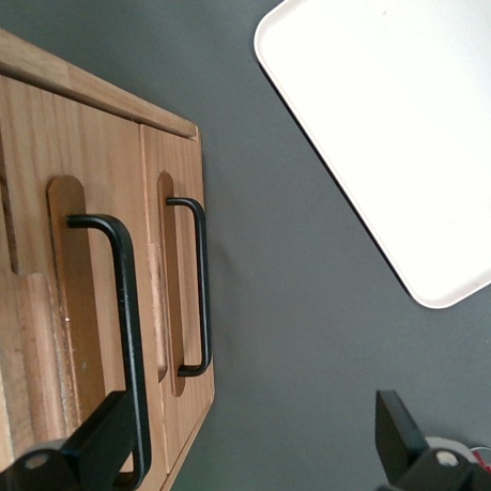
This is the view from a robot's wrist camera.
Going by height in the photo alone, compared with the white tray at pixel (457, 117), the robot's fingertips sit lower.
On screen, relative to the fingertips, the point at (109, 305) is higher.
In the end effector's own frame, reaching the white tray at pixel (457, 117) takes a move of 8 inches to the right, 7 inches up and 12 inches forward.
